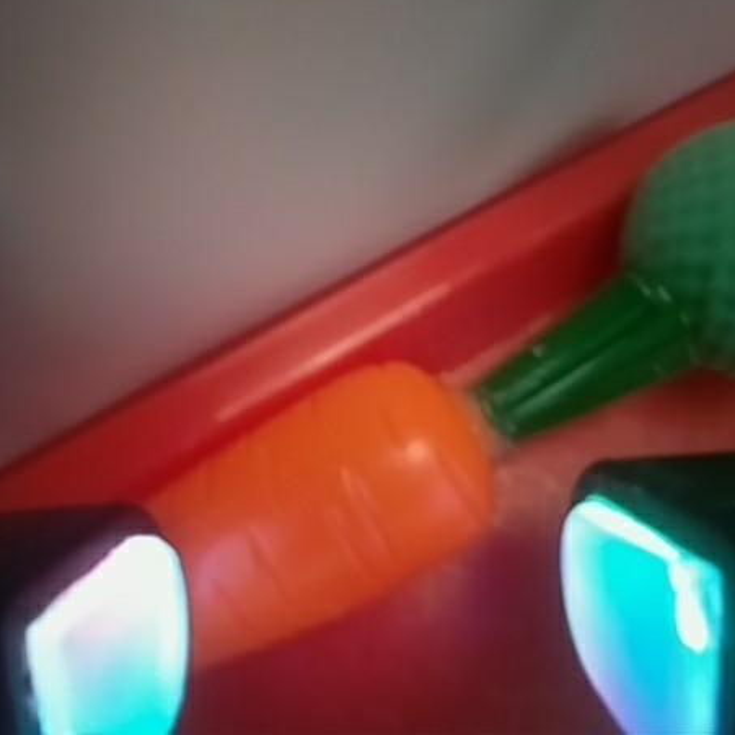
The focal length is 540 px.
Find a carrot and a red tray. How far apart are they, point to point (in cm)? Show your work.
Carrot: pixel (364, 483), depth: about 6.1 cm
Red tray: pixel (465, 652), depth: about 6.8 cm
Difference in the image plane: about 2.7 cm
Depth difference = 6.8 - 6.1 = 0.7 cm
Total distance = sqrt(difference in the image plane^2 + depth difference^2) = sqrt(2.7^2 + 0.7^2) = 2.8 cm
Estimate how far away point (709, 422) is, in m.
0.078
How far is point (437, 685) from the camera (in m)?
0.066
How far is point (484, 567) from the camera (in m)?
0.070
